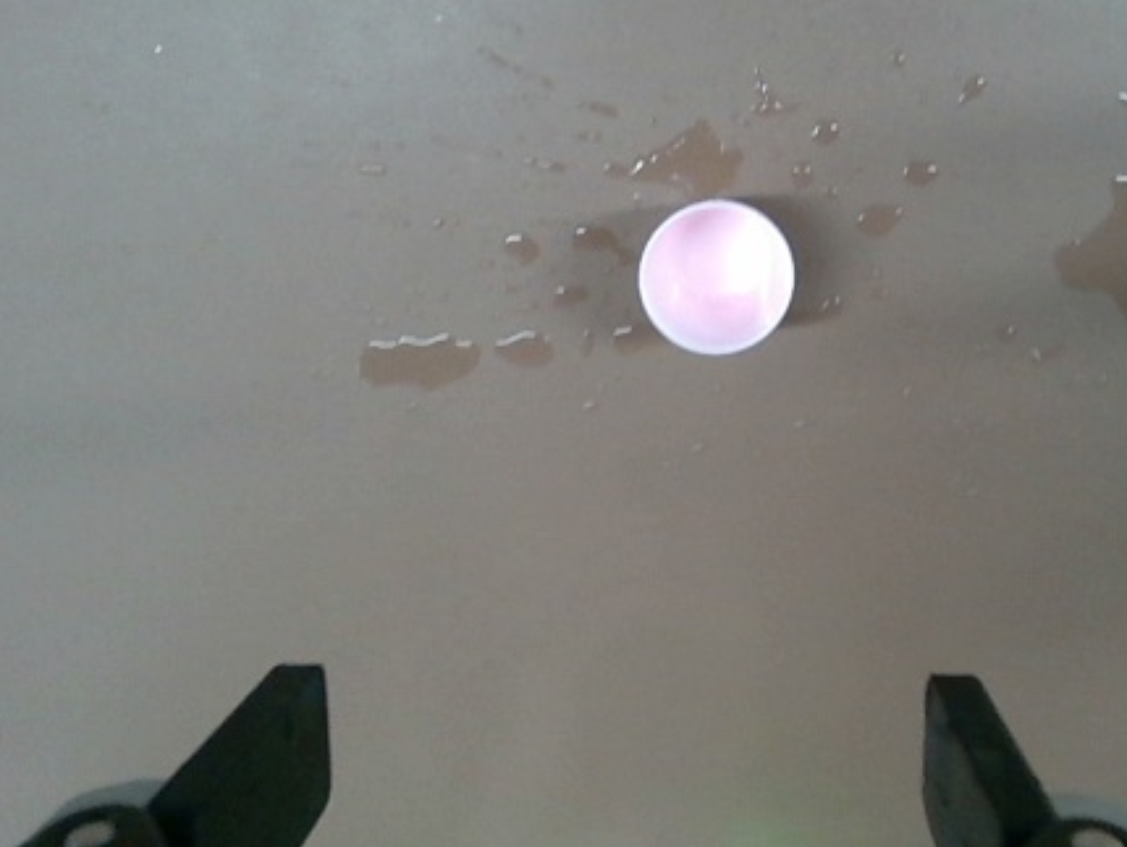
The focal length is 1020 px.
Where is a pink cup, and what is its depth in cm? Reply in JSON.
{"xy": [716, 271], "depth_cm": 54.3}
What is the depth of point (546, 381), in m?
0.611
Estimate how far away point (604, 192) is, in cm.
57.9
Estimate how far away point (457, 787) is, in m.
0.693
